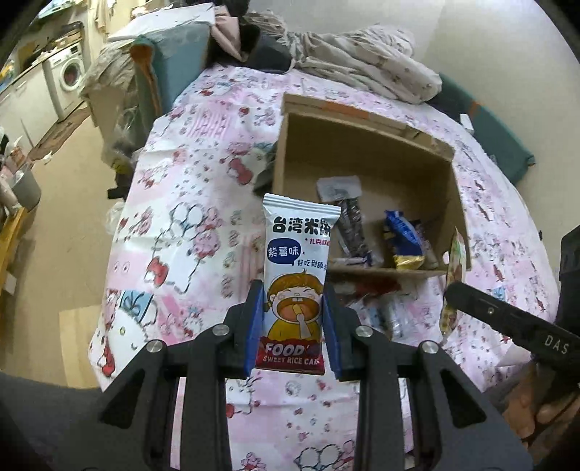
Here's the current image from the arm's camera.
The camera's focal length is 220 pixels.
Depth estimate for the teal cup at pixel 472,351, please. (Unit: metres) I can't answer that: there isn't a teal cup in the photo.
Give a pixel on a pink cartoon-print sheet, and its distance along the optical axis in metres. 189,225, 0.295 metres
Can you see the teal cushion? True or false? True.
How far from the camera would you say the point at 448,150 is (metres)? 0.301 metres, roughly.
quick q: the point at 234,197 farther from cam than the point at 356,321? True or false? True.
